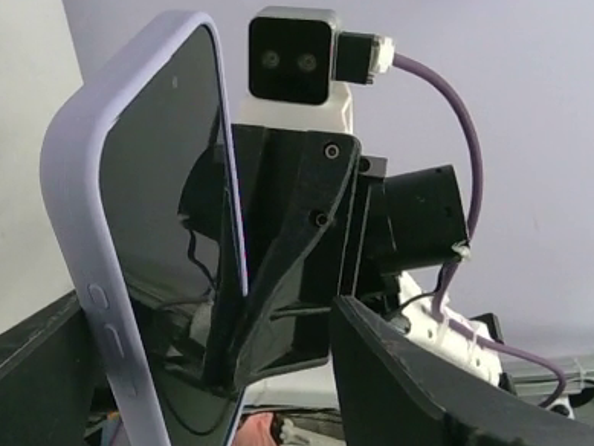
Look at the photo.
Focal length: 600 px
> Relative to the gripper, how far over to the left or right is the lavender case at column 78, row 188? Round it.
Left: 2 cm.
